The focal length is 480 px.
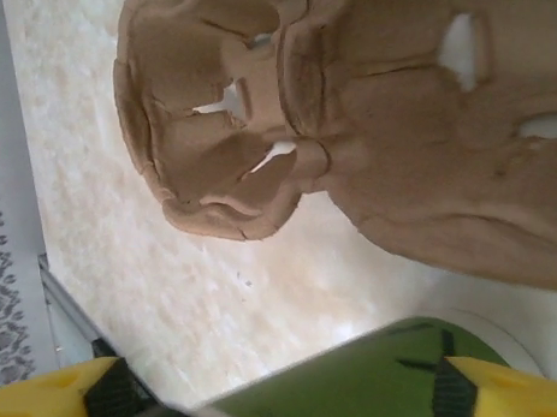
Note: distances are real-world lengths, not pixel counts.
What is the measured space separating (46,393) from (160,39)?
5.99 inches

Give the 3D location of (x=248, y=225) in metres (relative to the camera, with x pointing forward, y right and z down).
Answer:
(0.169, -0.011, 0.006)

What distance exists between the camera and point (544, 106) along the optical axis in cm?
12.4

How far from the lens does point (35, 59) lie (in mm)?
465

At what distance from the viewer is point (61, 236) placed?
1.789 feet

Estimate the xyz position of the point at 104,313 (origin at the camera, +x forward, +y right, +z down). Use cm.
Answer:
(48.7, -17.9, 10.7)

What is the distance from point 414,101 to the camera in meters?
0.14

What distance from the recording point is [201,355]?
13.08 inches

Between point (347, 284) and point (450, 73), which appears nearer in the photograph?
point (450, 73)

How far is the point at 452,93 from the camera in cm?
14.3

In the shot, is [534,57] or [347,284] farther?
[347,284]

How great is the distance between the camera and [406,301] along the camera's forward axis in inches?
7.10

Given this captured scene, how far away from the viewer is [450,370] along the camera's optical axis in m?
0.09

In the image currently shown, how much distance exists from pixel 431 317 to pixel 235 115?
0.420 ft

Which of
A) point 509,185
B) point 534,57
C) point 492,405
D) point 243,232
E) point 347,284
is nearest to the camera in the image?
point 492,405

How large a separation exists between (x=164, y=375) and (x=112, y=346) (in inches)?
4.86

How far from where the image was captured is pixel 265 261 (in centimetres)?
24.5

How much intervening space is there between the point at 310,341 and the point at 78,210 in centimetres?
32.7

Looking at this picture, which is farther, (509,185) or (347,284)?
(347,284)

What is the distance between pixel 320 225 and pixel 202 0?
0.332 ft

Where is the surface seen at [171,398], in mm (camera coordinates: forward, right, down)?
(397, -90, 159)

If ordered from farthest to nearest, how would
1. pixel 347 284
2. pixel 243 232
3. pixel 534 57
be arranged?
pixel 347 284
pixel 243 232
pixel 534 57

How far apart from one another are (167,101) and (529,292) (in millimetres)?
162
